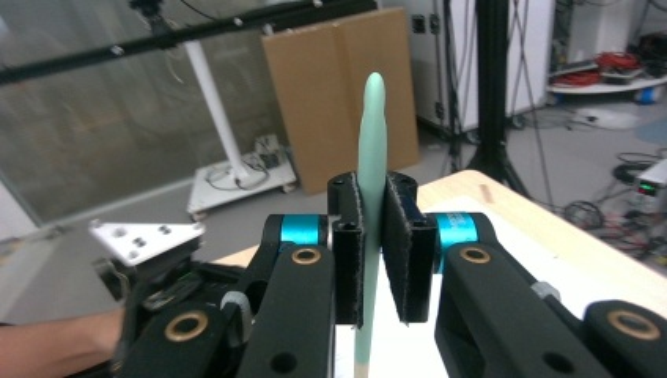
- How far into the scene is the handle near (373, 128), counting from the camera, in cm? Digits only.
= 9.4
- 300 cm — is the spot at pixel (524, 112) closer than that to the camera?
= Yes.
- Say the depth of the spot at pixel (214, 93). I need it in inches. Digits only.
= 77.9
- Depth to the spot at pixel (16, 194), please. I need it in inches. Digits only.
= 89.2
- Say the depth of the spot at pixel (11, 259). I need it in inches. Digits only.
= 84.9
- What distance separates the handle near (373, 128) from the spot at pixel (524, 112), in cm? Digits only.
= 262.4
